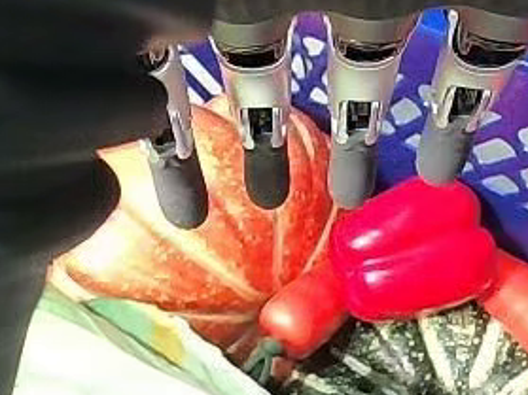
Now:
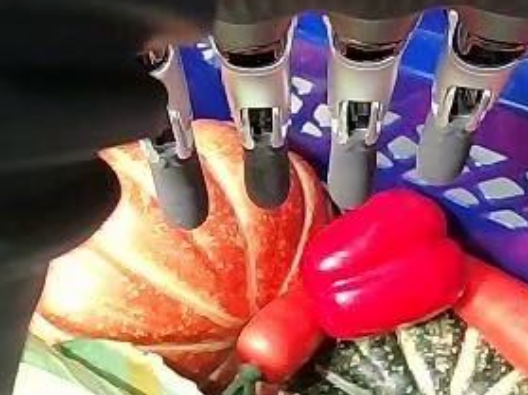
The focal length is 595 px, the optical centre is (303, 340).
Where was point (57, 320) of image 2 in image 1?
[83, 278]
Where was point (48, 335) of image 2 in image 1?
[73, 293]
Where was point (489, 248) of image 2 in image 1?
[521, 241]
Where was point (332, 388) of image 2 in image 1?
[348, 371]
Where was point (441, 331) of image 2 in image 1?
[464, 322]
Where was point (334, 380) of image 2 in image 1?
[350, 363]
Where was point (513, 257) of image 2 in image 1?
out of view
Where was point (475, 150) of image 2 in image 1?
[526, 134]
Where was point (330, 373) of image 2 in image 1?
[347, 356]
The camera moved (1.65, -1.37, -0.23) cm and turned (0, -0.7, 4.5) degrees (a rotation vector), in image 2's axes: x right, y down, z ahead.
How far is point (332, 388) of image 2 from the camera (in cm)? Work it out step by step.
Match in image 1: (348, 371)
Lens distortion: small
With the camera's turn undone = (348, 371) rotated by (0, 0.7, -4.5) degrees = (358, 367)
Shift in x = 358 - 332 = 26 px
Pixels from centre = 358 - 303 = 55 px
Depth = (focal length × move right - pixels from centre × move ahead) / shift = (595 × 1.65 - 55 × (-0.23)) / 26 = (981.75 - (-12.65)) / 26 = 994.4 / 26 = 38.2 cm
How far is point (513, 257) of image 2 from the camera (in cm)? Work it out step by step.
Match in image 1: out of view, so can't triangulate
Depth ≈ 32.6 cm
